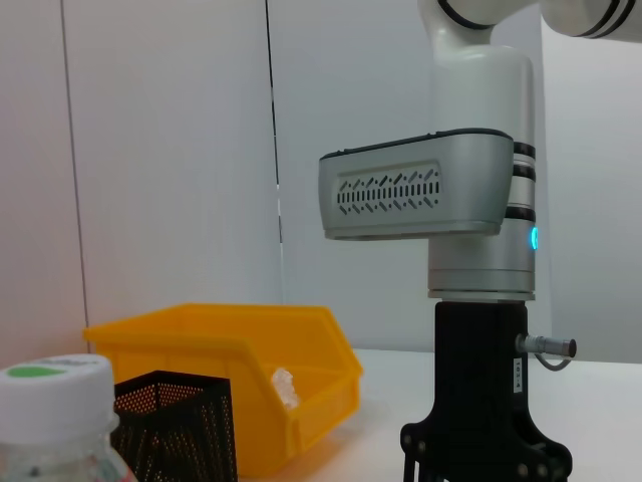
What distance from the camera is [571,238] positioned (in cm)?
170.6

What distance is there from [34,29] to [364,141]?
1.546 feet

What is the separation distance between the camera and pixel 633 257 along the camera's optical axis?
1.644 metres

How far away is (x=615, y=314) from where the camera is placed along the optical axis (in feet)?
5.476

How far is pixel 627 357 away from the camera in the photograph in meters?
1.658

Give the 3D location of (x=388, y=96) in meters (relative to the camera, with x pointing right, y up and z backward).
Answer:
(0.108, 0.213, -0.887)

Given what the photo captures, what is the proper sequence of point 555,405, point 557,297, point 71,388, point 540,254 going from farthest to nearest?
point 557,297 > point 540,254 > point 555,405 > point 71,388

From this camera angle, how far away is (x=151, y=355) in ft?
1.704

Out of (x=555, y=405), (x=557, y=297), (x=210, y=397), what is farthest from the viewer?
(x=557, y=297)

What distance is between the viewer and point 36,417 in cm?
15.7

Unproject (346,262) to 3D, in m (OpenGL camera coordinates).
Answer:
(0.049, -0.029, -0.925)

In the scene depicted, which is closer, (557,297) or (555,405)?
(555,405)

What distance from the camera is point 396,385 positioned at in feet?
2.377

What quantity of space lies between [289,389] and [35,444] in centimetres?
38.7

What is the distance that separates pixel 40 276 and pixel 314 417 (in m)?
0.291

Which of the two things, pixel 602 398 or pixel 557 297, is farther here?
pixel 557 297

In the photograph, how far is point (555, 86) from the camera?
1.711m

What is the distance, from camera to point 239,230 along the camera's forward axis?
34.29 inches

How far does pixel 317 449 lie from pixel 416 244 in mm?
404

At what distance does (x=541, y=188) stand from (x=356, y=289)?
0.296 metres

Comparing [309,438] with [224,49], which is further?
[224,49]

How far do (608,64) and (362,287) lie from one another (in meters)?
1.182

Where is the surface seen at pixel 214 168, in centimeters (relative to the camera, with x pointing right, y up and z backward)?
(-13.4, 10.1, -82.2)
